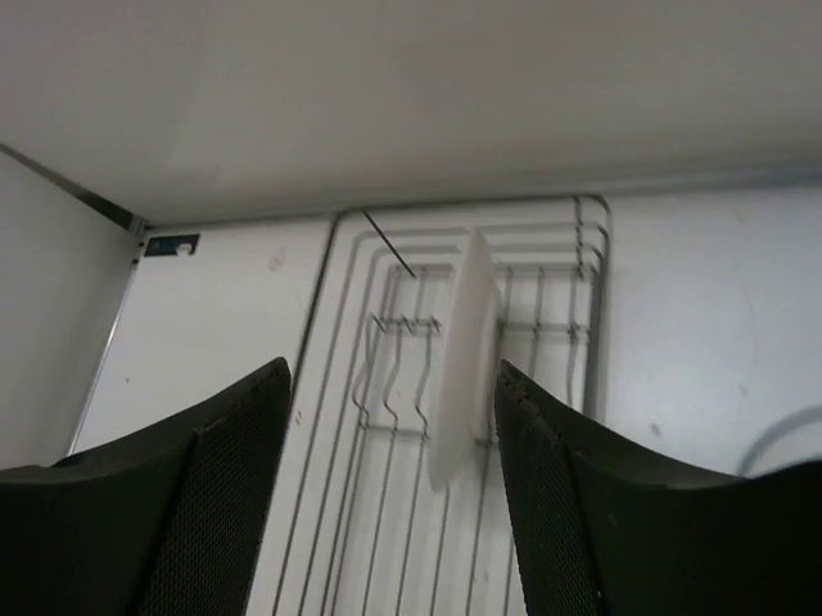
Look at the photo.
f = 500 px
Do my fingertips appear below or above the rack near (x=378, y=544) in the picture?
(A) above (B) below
(A) above
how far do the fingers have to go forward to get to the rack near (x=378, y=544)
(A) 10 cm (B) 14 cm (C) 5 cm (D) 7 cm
(C) 5 cm
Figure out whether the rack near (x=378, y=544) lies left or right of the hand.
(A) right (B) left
(B) left
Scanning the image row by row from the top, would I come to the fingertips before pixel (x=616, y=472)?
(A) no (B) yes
(B) yes
